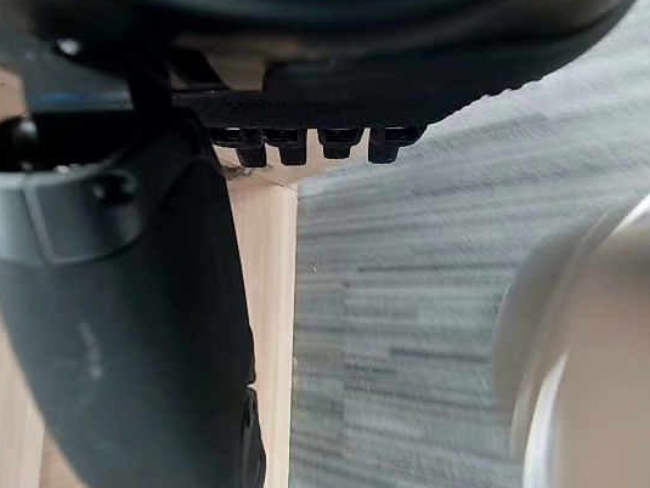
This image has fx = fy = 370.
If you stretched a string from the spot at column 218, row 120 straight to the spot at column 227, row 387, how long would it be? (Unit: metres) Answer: 0.052m
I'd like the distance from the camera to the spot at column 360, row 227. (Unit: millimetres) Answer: 703mm
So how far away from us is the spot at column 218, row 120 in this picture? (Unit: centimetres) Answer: 7.6cm
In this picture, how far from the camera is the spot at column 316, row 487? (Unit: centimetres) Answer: 68.3cm
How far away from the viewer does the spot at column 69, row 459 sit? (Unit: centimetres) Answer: 5.9cm
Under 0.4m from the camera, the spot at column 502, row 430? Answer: No
